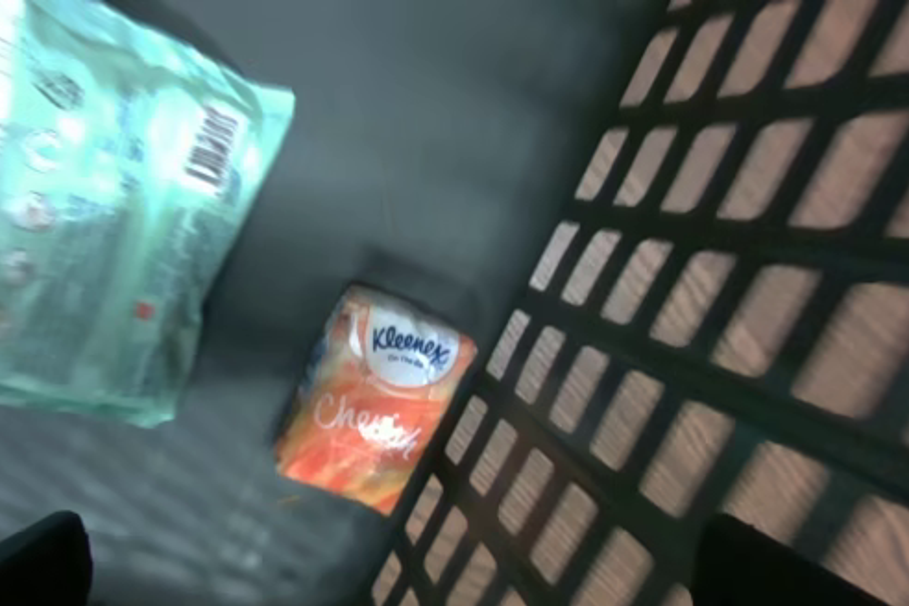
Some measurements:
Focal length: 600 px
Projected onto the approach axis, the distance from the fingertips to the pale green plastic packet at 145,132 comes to 11.9 cm.
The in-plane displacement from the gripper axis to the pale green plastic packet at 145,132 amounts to 7.2 cm left and 4.7 cm up.
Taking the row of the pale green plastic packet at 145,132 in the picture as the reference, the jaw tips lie below it.
